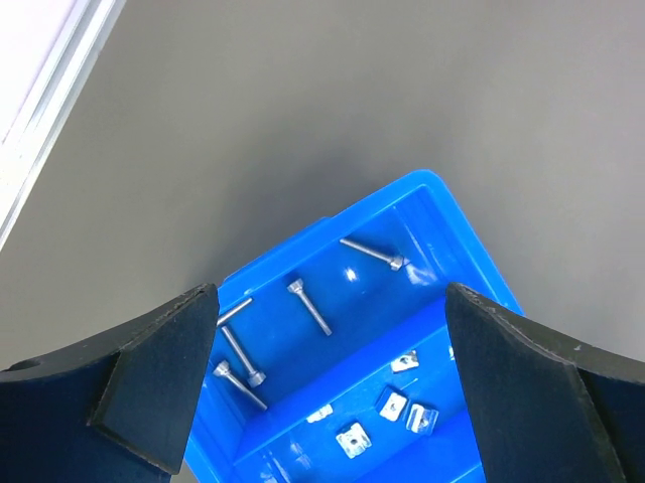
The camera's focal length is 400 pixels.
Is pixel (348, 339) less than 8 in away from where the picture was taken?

no

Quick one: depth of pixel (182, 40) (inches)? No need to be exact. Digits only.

12

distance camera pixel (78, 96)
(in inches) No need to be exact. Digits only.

11

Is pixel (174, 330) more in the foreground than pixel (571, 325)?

yes

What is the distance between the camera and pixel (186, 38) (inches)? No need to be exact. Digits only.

12

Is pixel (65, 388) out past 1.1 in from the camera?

yes

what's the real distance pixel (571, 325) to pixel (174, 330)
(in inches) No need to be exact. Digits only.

12

